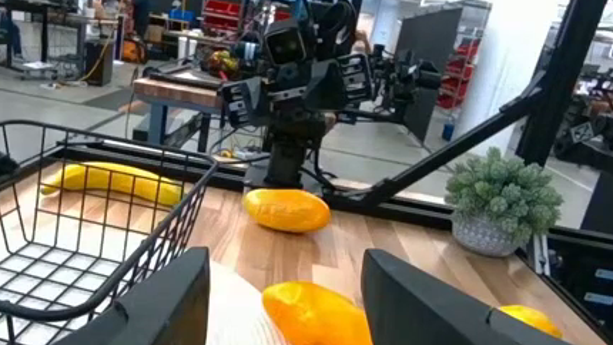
measured depth of point (210, 83) (meters): 1.83
point (77, 89) camera range (meters): 4.72
Euclidean point (143, 44)–point (210, 83) (meters): 3.09
point (121, 53) depth estimate (meters): 4.66
nearer item, point (117, 73) vs point (71, 114): point (71, 114)
viewer distance to point (143, 44) (meters): 4.50
